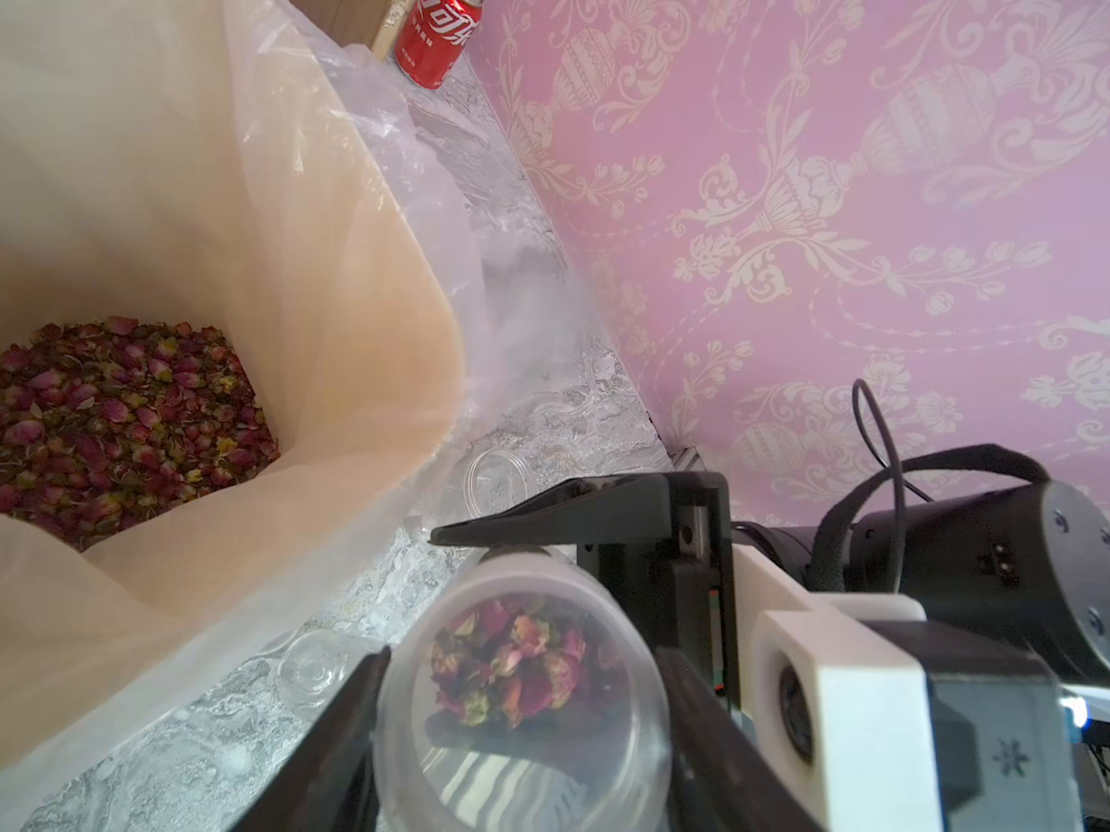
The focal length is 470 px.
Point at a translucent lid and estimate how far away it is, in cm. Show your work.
Pixel: (523, 706)
Edge pixels: (381, 692), (663, 692)
Apparent size = 663 − 381 = 282 px
Real size ≈ 4.9 cm
Distance from the camera = focal length × real size / apparent size = 470 × 4.9 / 282 = 8.2 cm
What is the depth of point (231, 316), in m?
0.312
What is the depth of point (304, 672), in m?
0.355
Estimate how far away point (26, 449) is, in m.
0.265
